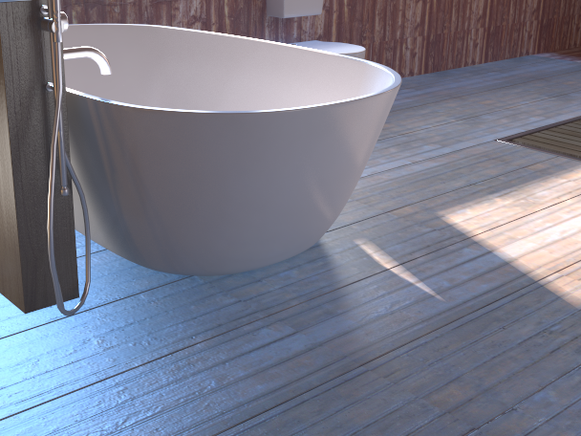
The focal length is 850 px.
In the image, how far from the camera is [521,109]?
17.6 ft

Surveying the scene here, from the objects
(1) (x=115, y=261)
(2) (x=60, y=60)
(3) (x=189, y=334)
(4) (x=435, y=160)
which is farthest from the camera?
(4) (x=435, y=160)

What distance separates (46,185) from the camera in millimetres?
2542

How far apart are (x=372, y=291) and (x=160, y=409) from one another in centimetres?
95

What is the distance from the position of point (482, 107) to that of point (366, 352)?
329 centimetres

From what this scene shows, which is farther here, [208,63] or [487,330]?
[208,63]

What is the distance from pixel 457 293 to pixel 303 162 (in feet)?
2.32

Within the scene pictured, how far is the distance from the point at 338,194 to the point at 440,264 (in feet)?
1.59

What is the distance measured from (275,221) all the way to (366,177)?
135 cm

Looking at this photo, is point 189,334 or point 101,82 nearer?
point 189,334

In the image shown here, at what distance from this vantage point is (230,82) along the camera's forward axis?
3.75 m

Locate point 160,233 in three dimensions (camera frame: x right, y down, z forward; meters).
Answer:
(-0.42, 0.05, 2.72)

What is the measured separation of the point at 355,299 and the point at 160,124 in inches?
34.2

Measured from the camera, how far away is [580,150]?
4486mm

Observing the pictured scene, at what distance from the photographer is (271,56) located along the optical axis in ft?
11.8

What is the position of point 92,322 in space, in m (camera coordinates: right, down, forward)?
(-0.61, 0.32, 2.58)

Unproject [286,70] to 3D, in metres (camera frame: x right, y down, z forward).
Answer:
(-0.02, -0.62, 3.53)

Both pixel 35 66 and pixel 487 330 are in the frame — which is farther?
pixel 487 330

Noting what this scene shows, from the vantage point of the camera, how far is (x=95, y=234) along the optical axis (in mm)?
3013

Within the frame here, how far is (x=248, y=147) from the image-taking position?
2484 mm

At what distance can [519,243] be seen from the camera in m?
3.28

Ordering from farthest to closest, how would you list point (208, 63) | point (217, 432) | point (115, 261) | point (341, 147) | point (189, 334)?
point (208, 63) → point (115, 261) → point (341, 147) → point (189, 334) → point (217, 432)

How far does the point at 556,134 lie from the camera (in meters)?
4.79
